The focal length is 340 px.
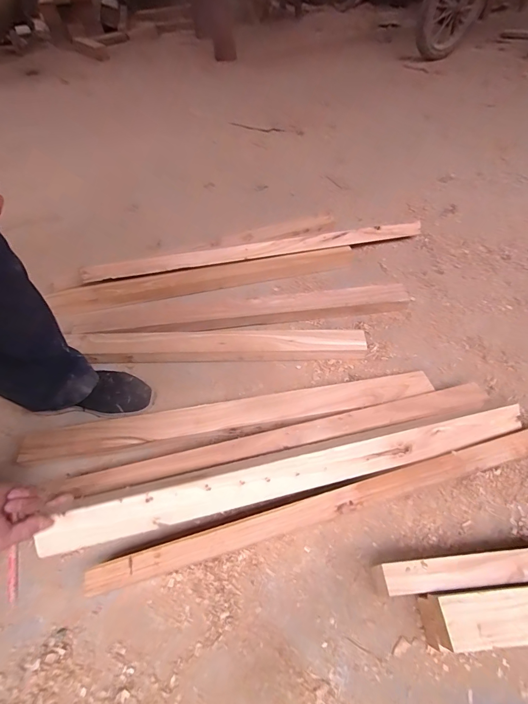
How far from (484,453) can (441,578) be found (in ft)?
0.72

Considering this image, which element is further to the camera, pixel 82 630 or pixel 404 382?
pixel 404 382

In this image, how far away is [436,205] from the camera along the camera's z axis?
1.14 meters

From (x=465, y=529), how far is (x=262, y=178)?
4.275 feet

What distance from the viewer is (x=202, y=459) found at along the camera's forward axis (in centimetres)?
59.9

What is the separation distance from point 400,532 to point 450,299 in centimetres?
59.3

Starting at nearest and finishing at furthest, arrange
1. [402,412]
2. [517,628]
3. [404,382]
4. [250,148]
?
[517,628] < [402,412] < [404,382] < [250,148]

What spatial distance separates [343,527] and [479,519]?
23.5cm

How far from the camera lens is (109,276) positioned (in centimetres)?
89.6

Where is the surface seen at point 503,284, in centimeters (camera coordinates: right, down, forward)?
(64.6, -18.3, 91.3)

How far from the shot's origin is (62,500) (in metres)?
0.53

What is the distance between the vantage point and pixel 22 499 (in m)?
0.51

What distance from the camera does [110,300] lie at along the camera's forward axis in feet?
2.97

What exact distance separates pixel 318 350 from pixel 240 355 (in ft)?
0.58

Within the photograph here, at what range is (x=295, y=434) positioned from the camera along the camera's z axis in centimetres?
63.0

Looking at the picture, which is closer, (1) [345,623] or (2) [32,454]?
(1) [345,623]

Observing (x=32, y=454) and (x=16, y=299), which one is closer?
(x=16, y=299)

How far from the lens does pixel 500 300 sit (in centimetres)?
87.9

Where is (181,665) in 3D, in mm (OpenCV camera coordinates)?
(-120, 460, 496)

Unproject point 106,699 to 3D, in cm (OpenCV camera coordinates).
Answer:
(-22.3, 49.2, 47.9)

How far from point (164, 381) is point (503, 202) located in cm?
131.8

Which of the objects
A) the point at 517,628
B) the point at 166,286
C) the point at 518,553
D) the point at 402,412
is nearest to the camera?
the point at 517,628

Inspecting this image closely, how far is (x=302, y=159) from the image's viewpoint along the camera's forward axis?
1.47 m
